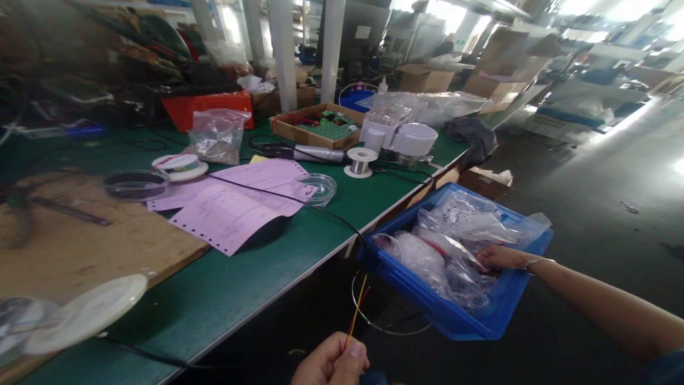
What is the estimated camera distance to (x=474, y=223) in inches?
21.43

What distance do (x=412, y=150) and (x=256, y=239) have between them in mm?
352

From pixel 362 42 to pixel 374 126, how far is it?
872 mm

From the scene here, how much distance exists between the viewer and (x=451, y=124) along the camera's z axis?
2.116 feet

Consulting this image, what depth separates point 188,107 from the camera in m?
0.474

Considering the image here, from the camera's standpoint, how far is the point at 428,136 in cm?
41.5

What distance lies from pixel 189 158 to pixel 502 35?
145.3 centimetres

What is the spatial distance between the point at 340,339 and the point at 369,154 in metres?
0.352

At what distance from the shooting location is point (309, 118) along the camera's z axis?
60.0 cm

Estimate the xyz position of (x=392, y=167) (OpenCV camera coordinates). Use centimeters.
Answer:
(11.0, -7.0, 47.4)

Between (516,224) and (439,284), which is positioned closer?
(439,284)

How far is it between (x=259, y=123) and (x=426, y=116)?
1.594 feet

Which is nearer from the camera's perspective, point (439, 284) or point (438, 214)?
point (439, 284)

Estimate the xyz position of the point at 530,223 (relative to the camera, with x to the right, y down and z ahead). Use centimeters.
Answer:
(49.1, 10.6, 55.6)

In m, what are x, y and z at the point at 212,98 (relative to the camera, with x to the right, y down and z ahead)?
(-0.271, -0.261, 0.479)

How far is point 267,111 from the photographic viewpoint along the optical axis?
61.5 cm

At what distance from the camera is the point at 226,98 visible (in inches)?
19.09

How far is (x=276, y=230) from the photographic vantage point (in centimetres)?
33.3

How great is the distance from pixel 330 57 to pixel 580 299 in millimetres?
802

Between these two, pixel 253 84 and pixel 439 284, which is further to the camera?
pixel 253 84

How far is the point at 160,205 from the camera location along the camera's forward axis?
0.337 metres
